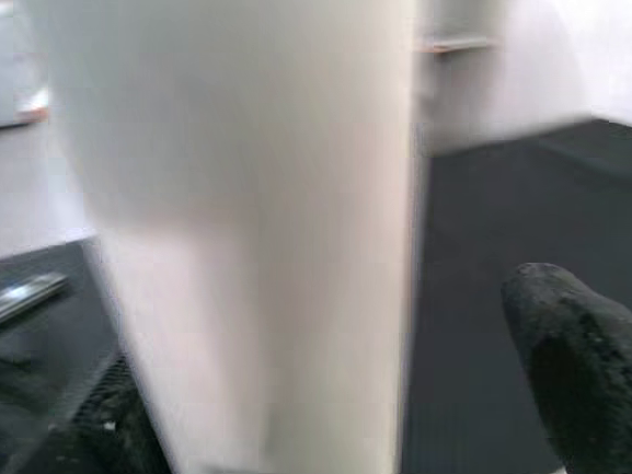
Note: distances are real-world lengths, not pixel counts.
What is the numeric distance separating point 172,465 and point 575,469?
61 mm

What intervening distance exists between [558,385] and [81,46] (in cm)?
7.8

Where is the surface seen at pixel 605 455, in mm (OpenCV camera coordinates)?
(41, 31, 61)

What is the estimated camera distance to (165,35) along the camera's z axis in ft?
0.11

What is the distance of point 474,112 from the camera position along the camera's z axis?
78.5 centimetres

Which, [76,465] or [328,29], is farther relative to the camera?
[76,465]

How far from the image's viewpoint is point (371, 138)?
4.1 centimetres

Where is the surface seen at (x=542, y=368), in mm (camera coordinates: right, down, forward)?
(39, 23, 75)

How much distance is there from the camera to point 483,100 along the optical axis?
0.77 meters

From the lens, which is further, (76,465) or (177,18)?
(76,465)

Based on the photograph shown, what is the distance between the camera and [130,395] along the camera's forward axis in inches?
2.46

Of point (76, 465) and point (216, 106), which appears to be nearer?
point (216, 106)

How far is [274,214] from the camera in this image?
4.1 centimetres

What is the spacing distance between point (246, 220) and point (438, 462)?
0.670 feet

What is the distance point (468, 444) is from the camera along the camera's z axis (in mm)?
208

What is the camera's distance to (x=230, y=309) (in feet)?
0.15

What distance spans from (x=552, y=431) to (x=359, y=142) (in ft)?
0.21

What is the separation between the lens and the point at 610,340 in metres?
0.06

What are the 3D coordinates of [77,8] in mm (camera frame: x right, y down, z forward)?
(-17, -16, 32)

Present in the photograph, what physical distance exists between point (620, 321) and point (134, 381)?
0.237 feet
